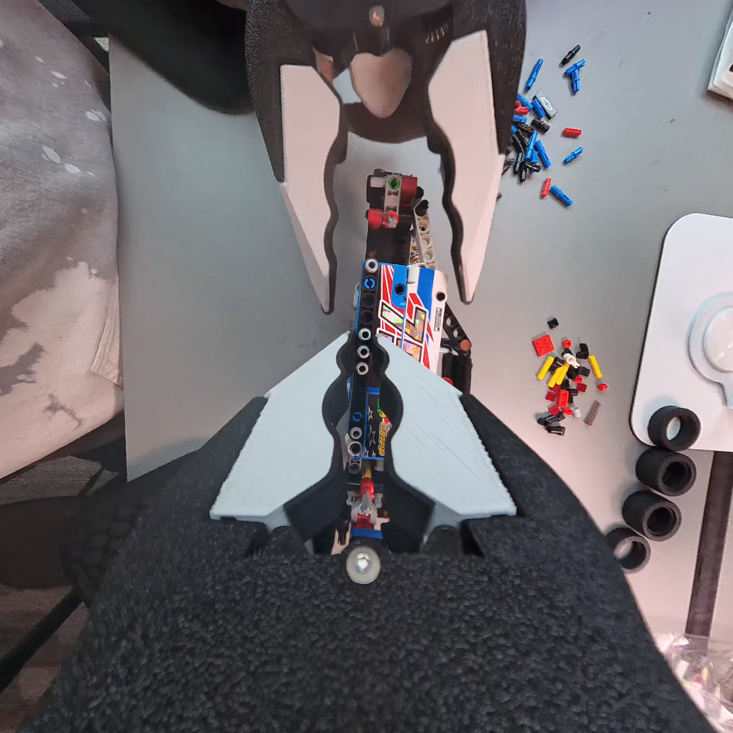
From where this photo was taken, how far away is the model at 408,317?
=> 6.1 in
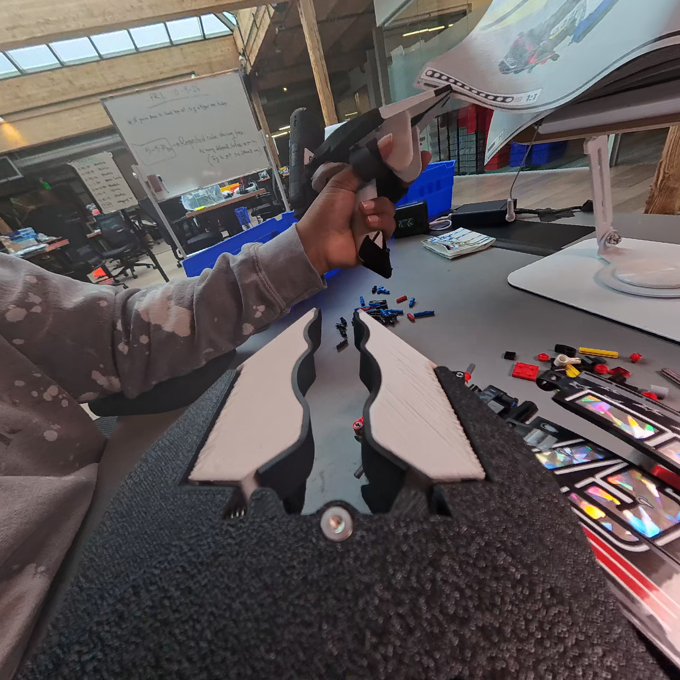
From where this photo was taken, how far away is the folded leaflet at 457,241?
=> 19.4 in
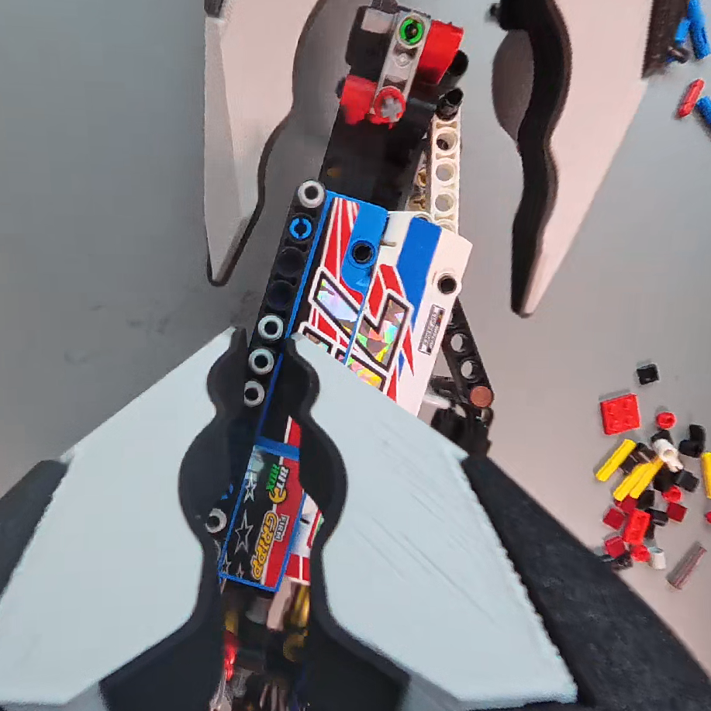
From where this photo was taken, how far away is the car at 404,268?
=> 6.2 in
